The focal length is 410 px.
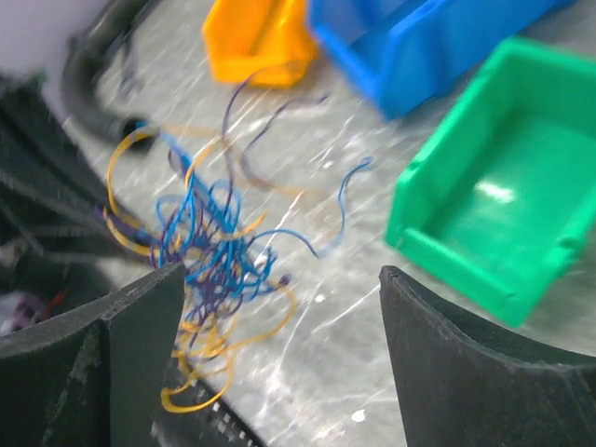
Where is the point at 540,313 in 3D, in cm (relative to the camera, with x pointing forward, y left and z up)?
(30.6, -18.4, -6.8)

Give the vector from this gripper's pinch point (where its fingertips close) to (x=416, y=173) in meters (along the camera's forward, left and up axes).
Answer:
(0.153, -0.095, 0.055)

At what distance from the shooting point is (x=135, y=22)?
27.66 inches

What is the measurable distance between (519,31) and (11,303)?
721mm

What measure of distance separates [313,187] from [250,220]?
3.19 inches

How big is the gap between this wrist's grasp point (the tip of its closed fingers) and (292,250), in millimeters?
268

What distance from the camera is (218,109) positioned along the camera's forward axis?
0.54m

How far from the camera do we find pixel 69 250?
252 mm

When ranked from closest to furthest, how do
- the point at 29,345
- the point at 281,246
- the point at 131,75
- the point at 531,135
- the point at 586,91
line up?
the point at 29,345
the point at 586,91
the point at 531,135
the point at 281,246
the point at 131,75

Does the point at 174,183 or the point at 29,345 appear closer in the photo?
the point at 29,345

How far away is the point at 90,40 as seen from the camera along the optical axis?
0.67m

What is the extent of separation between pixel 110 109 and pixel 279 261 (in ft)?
1.41

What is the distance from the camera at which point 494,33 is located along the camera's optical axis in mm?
373

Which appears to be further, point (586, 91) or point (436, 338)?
point (586, 91)

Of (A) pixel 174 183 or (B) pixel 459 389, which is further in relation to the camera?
(A) pixel 174 183

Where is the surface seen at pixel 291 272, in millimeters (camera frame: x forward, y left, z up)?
(410, 7, -49)

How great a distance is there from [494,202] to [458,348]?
30.6 centimetres

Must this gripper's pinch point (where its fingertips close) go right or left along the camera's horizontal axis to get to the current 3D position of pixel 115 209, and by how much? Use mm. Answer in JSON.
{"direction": "left", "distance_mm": 99}

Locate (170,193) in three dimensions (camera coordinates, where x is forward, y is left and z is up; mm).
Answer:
(523, 165, 39)

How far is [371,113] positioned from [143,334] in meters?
0.38

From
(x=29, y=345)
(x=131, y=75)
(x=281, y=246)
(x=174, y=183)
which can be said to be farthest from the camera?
(x=131, y=75)

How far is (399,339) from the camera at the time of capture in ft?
0.39

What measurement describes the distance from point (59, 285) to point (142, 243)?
14.66 inches

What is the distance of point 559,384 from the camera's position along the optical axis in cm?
4.7

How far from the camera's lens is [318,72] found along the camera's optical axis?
1.596ft

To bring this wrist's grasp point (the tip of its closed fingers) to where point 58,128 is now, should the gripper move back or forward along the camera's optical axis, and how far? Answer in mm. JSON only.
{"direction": "forward", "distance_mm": 78}

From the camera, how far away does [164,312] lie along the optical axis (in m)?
0.12
